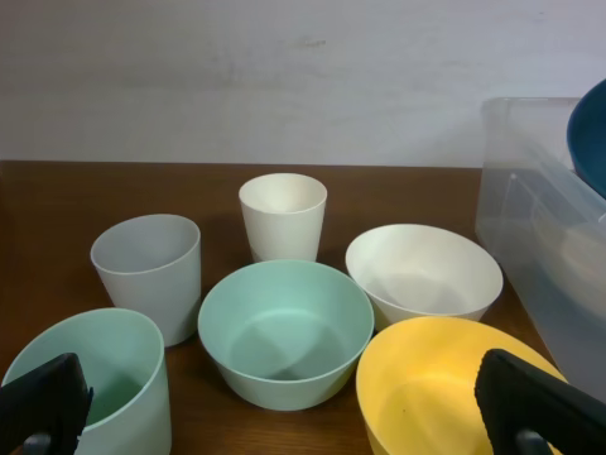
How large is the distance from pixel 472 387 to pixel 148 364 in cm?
21.0

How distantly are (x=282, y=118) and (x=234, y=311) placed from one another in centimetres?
36.2

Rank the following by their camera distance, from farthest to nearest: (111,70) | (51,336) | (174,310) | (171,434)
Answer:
(111,70) > (174,310) > (171,434) > (51,336)

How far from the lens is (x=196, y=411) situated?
10.54 inches

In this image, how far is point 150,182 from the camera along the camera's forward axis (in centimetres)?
57.7

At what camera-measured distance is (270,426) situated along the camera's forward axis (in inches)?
10.24

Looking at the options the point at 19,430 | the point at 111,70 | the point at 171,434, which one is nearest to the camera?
the point at 19,430

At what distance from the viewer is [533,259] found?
319mm

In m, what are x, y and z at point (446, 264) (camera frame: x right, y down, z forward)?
(0.127, 0.033, 0.369)

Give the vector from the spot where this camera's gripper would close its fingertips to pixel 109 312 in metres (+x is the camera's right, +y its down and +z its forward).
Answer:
(-0.105, 0.014, 0.131)

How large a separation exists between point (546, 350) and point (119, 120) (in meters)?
0.609

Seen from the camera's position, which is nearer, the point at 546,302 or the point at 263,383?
the point at 263,383

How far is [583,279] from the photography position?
9.83 inches

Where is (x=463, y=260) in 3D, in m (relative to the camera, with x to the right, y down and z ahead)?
(0.137, 0.029, 0.354)

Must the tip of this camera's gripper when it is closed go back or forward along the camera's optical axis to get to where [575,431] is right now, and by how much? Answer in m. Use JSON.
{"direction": "back", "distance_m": 0.028}

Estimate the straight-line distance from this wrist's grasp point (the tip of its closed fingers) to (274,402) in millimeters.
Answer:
168

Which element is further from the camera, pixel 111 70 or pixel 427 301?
pixel 111 70

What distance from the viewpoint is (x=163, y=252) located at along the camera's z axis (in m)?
0.327

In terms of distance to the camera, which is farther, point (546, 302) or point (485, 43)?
point (485, 43)

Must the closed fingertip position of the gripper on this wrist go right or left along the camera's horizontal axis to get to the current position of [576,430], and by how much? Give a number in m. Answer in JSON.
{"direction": "right", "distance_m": 0.049}

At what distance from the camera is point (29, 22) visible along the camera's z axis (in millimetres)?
554

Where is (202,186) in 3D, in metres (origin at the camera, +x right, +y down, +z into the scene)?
(-0.139, -0.057, 0.564)

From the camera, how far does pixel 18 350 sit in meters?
0.311

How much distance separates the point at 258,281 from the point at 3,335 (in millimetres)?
217

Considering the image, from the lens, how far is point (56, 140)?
63.7 centimetres

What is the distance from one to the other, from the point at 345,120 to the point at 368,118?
3.2 centimetres

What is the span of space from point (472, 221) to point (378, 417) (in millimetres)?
292
